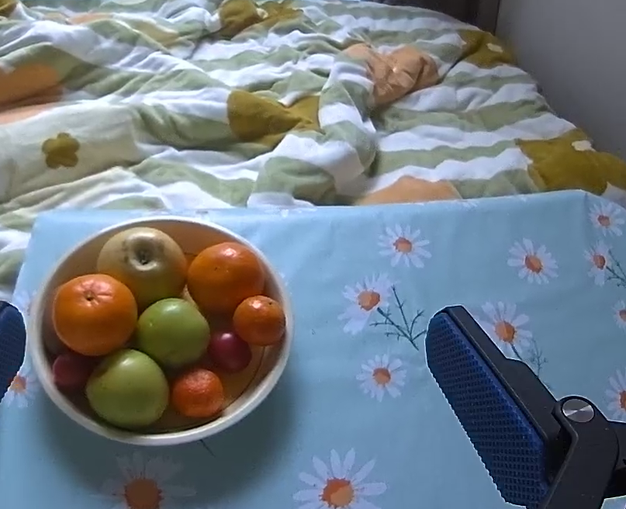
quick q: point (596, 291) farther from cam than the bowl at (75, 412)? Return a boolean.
True
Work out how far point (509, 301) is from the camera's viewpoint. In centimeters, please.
Roughly 43.3 centimeters.
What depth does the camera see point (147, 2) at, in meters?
1.054 meters, roughly.
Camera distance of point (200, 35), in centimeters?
102.8 centimeters or so.
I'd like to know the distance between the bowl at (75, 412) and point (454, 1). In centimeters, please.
That's roughly 159.7 centimeters.
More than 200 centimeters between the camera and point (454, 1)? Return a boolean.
False
